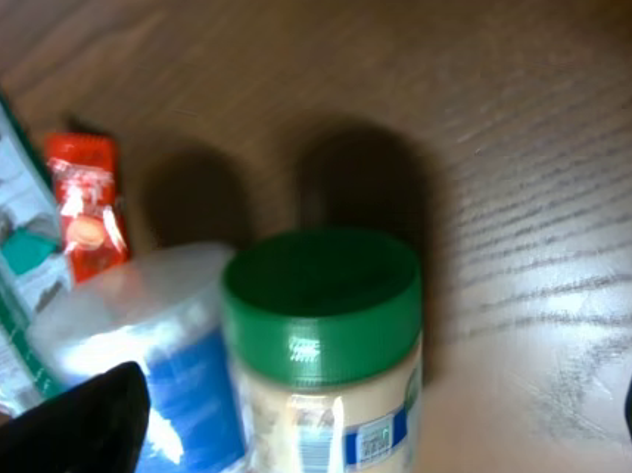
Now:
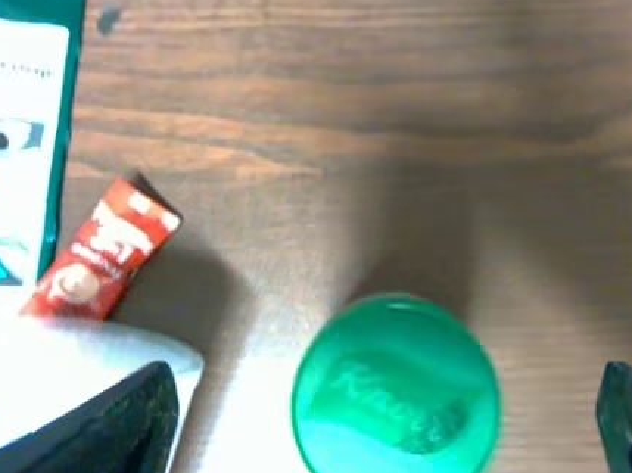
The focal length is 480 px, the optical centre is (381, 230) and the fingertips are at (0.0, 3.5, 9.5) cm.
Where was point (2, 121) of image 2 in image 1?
out of view
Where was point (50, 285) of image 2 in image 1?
[70, 244]
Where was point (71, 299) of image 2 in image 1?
[91, 248]
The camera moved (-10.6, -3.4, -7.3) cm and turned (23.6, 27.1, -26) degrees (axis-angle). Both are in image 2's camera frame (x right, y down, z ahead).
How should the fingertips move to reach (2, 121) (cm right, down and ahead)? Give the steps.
In image 1: out of view, so can't triangulate
Depth by eye ≈ 22.8 cm
Right of the camera ≈ -18.3 cm
Down from the camera ≈ -5.3 cm
Offset = (right, down, depth) - fingertips = (-18.3, -5.3, 22.8) - (0.0, 3.5, 9.5) = (-18.3, -8.8, 13.3) cm
Between the fingers? no
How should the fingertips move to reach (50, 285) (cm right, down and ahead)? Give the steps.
In image 1: (70, 244)
Lens distortion: small
Without the rotation = (70, 244) rotated by (-23.6, -27.1, 26) degrees = (-480, 204)
Shift in x = -480 - 50 = -530 px
Pixels from centre = -480 - 381 = -861 px
Depth = (focal length × move right - pixels from centre × move ahead) / shift = (480 × (-10.6) - (-861) × (-7.3)) / (-530) = (-5088 - 6285.3) / (-530) = -11373.3 / (-530) = 21.5 cm
Right of the camera ≈ -15.0 cm
Down from the camera ≈ 2.5 cm
Offset = (right, down, depth) - fingertips = (-15.0, 2.5, 21.5) - (0.0, 3.5, 9.5) = (-15.0, -1.0, 12.0) cm
Between the fingers? no
